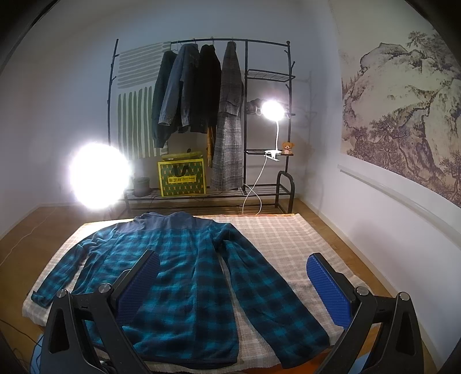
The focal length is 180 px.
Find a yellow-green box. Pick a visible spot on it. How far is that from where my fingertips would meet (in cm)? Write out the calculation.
Where the fingertips would meet: pixel (233, 248), depth ≈ 12.9 cm
Yellow-green box: pixel (182, 178), depth ≈ 123.1 cm
Ahead = object depth - fingertip depth = 123.1 - 12.9 = 110.2 cm
Right of the fingertips ≈ -35.5 cm
Down from the fingertips ≈ -18.5 cm
Total distance = √(ahead² + right² + down²) = √(110.2² + (-35.5)² + (-18.5)²) = 117.2 cm
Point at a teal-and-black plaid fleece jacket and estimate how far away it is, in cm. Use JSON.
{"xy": [184, 276], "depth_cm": 47.0}
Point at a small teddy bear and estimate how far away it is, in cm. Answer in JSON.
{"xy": [286, 147], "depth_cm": 126.4}
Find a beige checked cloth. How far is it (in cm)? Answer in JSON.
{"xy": [288, 239], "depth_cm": 67.9}
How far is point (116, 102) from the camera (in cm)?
101.6
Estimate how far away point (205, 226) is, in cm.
71.5
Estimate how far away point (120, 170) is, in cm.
85.2
